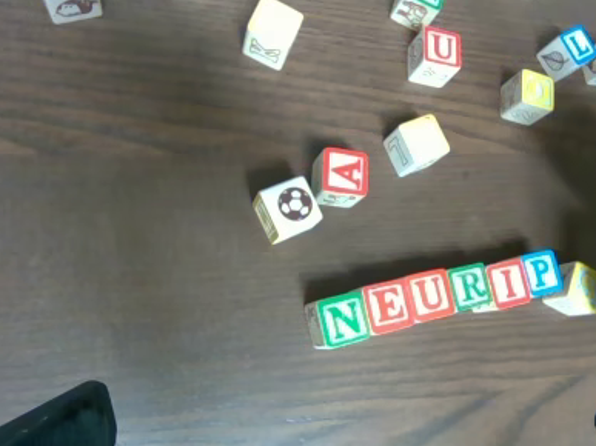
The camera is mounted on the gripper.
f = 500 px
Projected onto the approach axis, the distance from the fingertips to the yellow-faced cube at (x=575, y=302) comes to 23.2 centimeters.
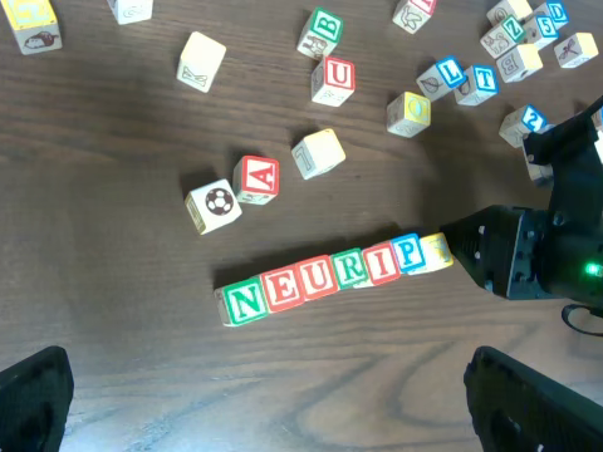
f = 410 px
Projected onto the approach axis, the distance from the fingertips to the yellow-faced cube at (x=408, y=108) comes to 32.4 centimeters.
